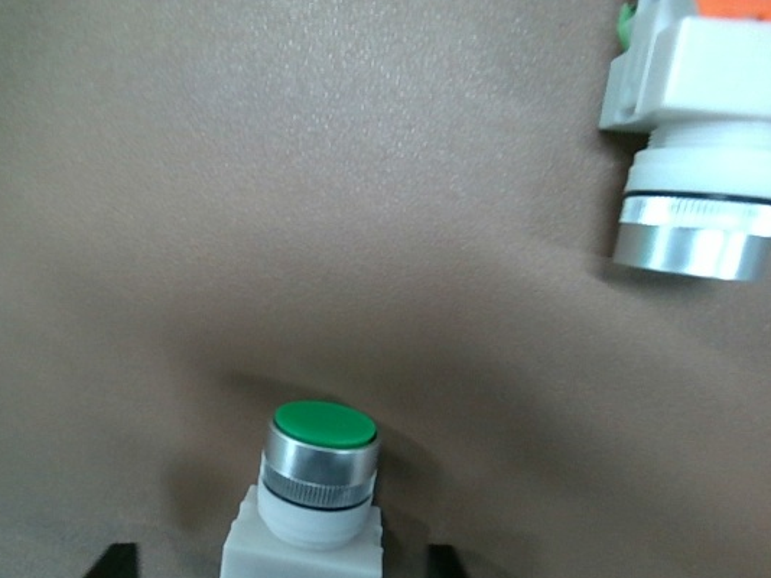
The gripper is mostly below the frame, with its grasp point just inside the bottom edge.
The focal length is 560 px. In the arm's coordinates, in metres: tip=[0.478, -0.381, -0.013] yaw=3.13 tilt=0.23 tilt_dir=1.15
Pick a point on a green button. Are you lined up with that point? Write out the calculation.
Green button: pixel (305, 554)
Going straight down, the gripper lands at: (282, 563)
Gap right in the picture ≈ 0.011 m
Gap up in the picture ≈ 0.024 m
Picture right, in the arm's axes = (cos(yaw), sin(yaw)) = (cos(3.13), sin(3.13)) = (-1.000, 0.012)
Picture up, in the arm's axes = (-sin(yaw), cos(yaw)) = (-0.012, -1.000)
Move = gap right × picture right + gap up × picture up = 0.011 × (-1.000, 0.012) + 0.024 × (-0.012, -1.000) = (-0.011, -0.024) m
Goal = tip + move = (0.478, -0.381) + (-0.011, -0.024) = (0.467, -0.405) m
Distance to move = √((-0.011)² + (-0.024)²) = 0.026 m
Lined up (within 0.02 m)? 0.026 ≥ 0.02, so no
